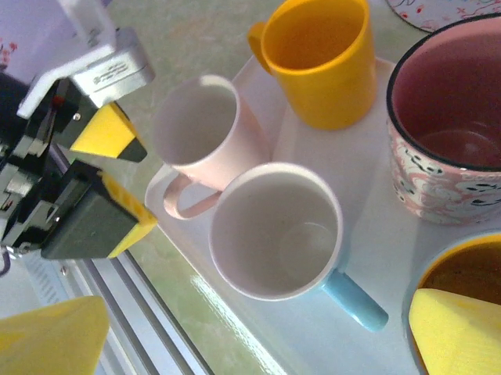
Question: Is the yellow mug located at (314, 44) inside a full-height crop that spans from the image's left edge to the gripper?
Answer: No

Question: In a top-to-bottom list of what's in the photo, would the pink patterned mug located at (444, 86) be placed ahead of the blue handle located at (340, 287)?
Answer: Yes

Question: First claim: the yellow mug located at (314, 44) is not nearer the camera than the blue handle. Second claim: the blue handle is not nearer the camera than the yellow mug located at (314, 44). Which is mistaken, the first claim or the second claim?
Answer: The second claim

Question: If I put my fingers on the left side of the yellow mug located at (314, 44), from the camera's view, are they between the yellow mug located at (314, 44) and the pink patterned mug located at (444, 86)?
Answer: No

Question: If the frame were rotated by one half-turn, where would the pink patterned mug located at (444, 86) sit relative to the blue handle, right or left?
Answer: Left

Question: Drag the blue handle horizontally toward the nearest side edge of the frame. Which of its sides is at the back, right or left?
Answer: Left

